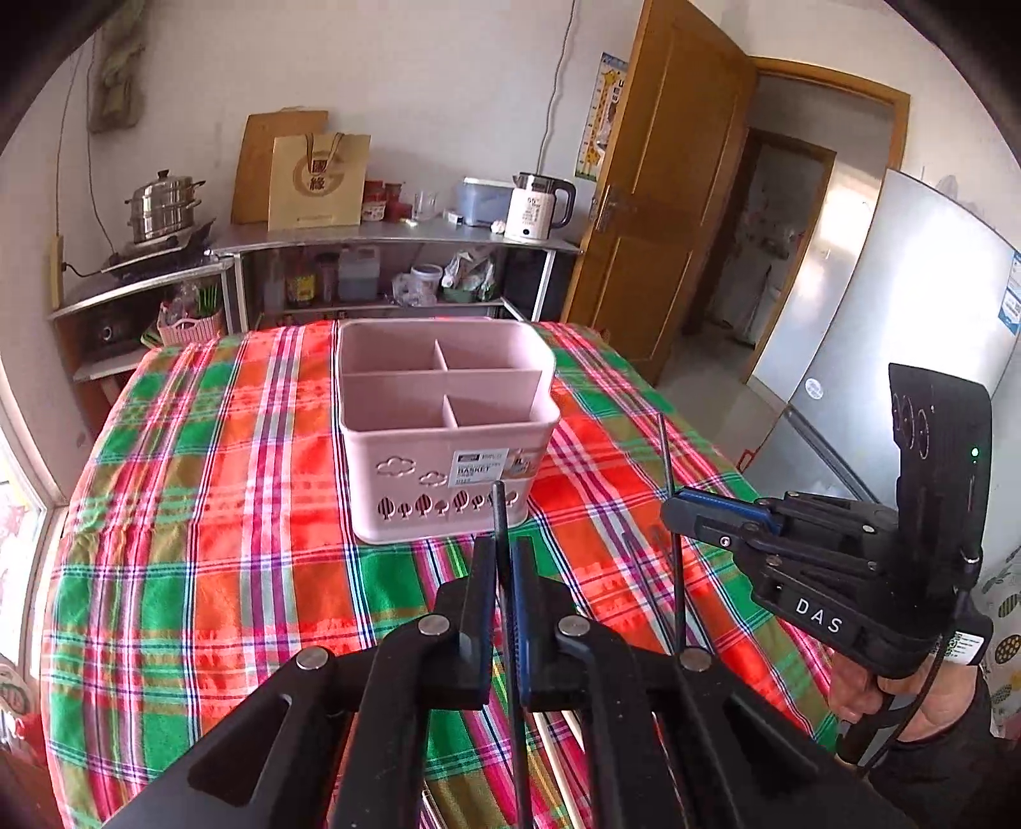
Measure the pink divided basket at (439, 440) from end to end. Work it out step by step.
Actual size ~ 14.0 cm
Edge pixels: (341, 433), (558, 423)
Apparent size = sqrt((558 - 341)**2 + (433 - 423)**2) = 217 px
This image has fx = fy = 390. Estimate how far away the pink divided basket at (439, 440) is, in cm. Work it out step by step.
Depth = focal length * actual size / apparent size = 390 * 14.0 / 217 = 25.2 cm
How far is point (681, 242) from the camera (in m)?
1.437
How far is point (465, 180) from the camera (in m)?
1.141
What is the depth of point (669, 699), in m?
0.061
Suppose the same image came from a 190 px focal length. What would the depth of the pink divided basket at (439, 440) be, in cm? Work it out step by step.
Depth = focal length * actual size / apparent size = 190 * 14.0 / 217 = 12.3 cm
